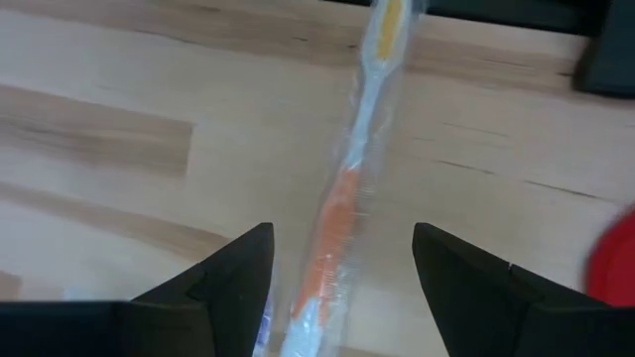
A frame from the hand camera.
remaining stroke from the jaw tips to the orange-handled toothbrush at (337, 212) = 0.014 metres
